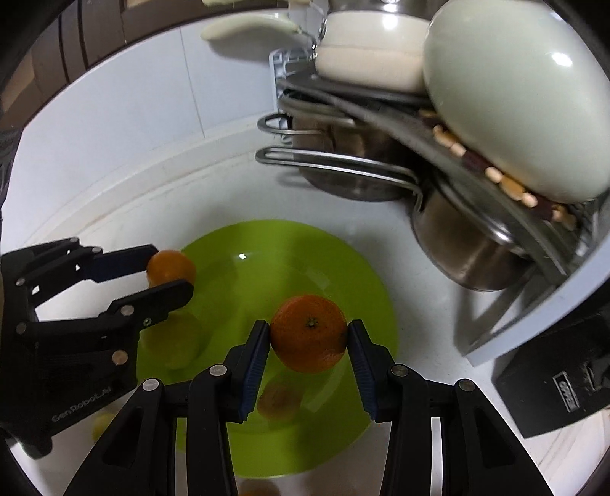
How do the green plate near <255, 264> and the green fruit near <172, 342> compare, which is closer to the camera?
The green fruit.

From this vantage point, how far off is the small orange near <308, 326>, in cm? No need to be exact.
11 cm.

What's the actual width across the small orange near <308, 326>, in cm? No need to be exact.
4 cm.

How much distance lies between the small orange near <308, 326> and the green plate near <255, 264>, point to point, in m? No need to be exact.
0.12 m.

